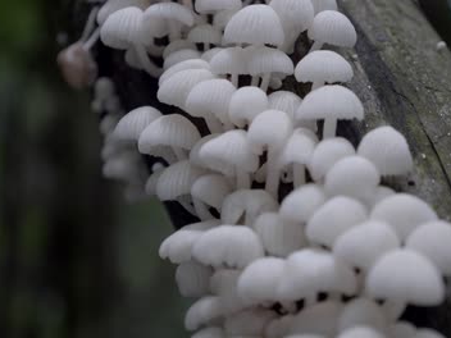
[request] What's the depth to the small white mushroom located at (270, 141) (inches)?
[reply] 8.8 inches
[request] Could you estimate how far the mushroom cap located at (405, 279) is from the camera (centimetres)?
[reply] 19.1 centimetres
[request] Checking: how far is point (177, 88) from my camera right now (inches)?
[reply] 9.6 inches
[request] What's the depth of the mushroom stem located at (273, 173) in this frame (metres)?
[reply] 0.234 metres
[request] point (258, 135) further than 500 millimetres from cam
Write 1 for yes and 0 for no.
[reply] 0
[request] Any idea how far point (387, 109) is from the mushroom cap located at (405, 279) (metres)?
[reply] 0.074 metres
